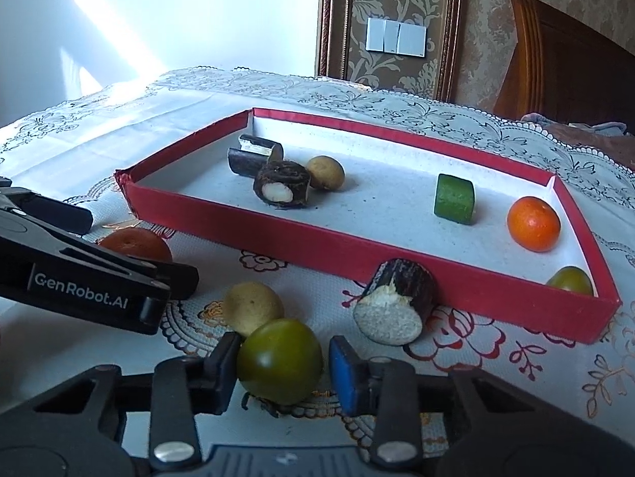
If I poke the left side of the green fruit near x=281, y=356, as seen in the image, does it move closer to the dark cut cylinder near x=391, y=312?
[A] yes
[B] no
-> A
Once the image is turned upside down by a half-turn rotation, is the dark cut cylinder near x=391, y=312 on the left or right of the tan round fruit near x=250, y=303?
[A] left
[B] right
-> A
